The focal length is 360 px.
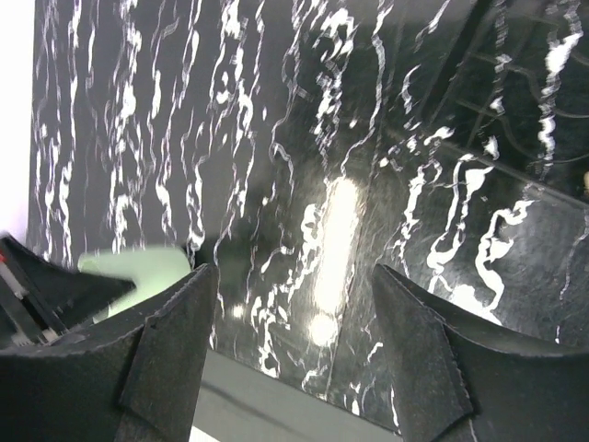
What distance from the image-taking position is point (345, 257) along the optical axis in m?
0.37

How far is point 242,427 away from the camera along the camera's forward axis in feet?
1.45

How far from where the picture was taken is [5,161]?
2.063ft

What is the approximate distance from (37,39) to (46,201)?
0.26m

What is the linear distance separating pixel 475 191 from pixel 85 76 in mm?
550

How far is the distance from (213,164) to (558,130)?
342 mm

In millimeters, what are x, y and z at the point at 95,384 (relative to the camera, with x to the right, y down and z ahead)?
(-34, 27, 60)

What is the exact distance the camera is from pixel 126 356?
7.1cm

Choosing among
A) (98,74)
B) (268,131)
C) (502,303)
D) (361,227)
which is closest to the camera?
(502,303)

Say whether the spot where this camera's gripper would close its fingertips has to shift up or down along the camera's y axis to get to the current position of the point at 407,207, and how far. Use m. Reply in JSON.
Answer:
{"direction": "up", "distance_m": 0.035}

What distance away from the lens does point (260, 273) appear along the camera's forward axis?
1.356 feet

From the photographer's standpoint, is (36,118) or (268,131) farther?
(36,118)

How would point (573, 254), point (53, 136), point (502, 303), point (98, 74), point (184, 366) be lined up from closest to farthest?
1. point (184, 366)
2. point (573, 254)
3. point (502, 303)
4. point (98, 74)
5. point (53, 136)

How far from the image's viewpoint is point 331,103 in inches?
14.13

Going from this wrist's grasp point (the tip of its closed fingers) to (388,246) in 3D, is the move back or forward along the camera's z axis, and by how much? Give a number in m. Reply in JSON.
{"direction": "forward", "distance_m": 0.195}

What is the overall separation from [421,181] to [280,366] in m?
0.26

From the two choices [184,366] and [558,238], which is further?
[558,238]

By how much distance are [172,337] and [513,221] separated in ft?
0.96

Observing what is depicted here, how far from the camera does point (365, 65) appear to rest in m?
0.34

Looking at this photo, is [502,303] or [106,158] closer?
[502,303]

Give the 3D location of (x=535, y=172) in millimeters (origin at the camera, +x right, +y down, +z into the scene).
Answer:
(190, -42, 286)

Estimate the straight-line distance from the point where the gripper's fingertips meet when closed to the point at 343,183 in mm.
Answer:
224

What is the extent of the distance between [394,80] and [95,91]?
1.418ft

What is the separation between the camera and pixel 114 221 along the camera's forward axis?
1.712ft

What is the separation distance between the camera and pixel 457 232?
12.45 inches

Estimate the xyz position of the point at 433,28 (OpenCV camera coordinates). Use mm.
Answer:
(119, -172, 311)

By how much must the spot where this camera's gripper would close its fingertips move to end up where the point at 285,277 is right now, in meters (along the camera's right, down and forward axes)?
(-0.012, 0.039, 0.250)
